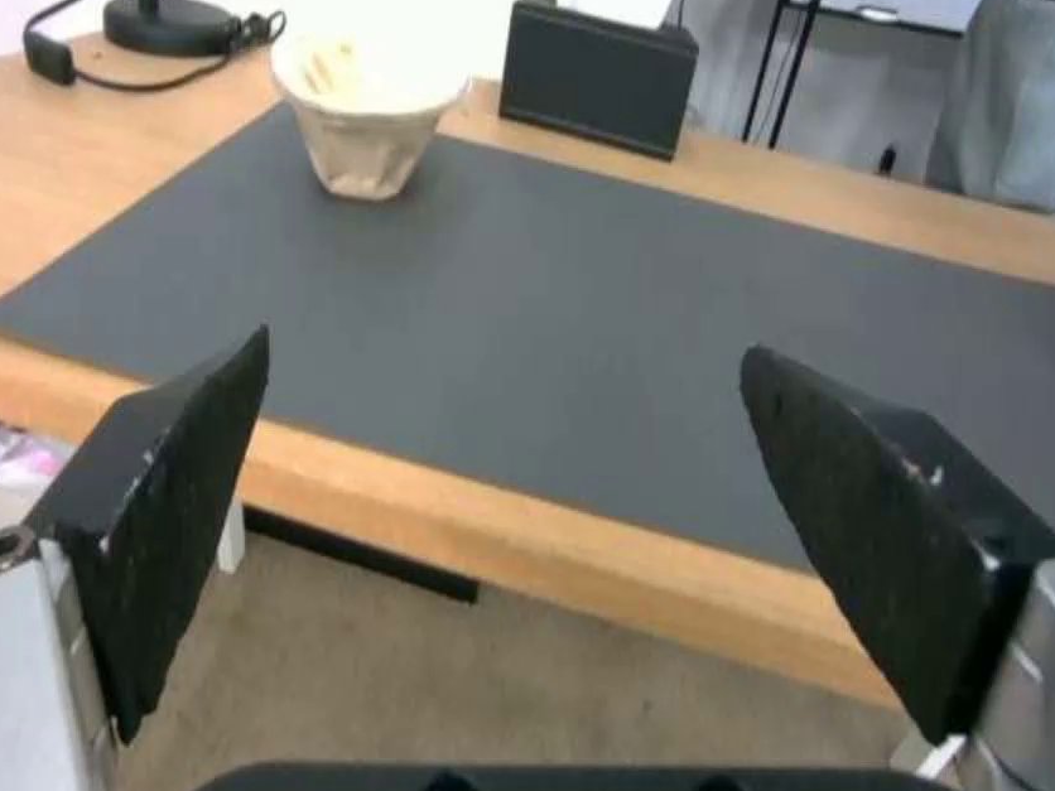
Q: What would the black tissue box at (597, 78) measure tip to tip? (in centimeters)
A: 19.1 cm
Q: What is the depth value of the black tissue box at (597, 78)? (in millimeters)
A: 645 mm
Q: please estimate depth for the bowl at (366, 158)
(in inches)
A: 16.2 in
